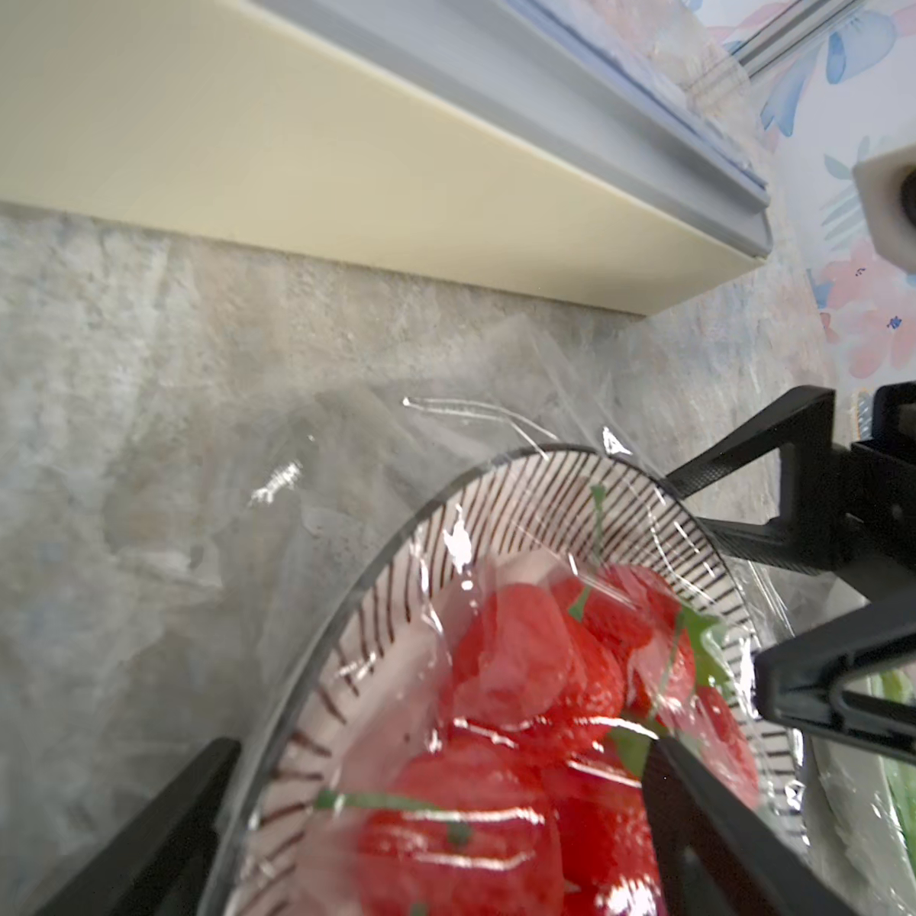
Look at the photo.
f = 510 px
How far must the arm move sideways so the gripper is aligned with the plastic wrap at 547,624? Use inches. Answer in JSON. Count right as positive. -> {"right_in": 0.9}
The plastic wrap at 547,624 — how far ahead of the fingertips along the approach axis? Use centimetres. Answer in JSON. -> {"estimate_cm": 2.7}
